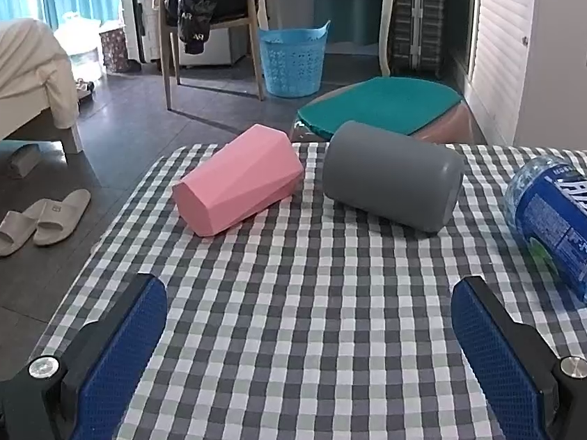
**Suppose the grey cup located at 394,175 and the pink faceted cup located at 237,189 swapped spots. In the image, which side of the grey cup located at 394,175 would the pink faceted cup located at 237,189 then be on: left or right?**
right

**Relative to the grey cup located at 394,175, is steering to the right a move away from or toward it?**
toward

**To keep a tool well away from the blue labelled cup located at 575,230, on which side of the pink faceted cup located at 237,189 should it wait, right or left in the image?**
left

